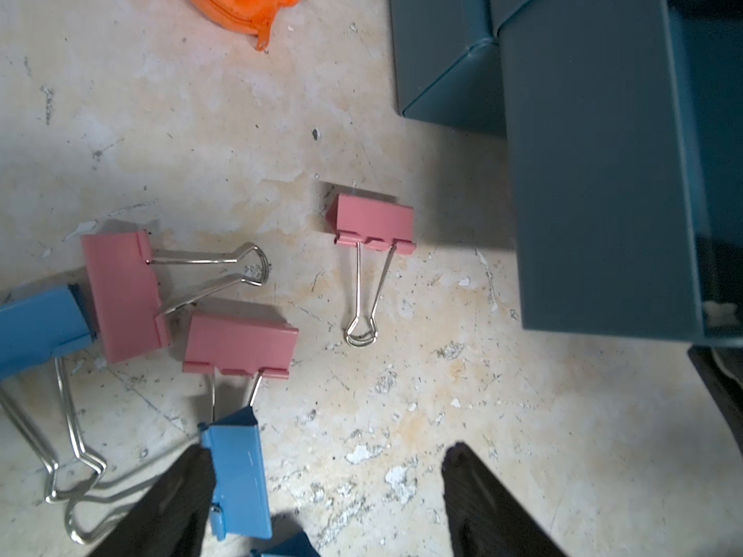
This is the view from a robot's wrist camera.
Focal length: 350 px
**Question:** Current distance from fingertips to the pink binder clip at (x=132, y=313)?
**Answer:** 4.2 inches.

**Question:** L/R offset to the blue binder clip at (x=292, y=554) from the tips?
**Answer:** Left by 0.8 inches.

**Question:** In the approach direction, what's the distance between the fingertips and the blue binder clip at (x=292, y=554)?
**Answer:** 1.0 inches.

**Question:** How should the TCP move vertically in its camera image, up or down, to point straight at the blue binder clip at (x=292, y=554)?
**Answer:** Down.

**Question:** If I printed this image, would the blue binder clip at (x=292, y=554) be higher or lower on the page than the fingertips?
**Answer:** Lower.

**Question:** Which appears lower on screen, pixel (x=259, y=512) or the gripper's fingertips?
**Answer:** Pixel (x=259, y=512).

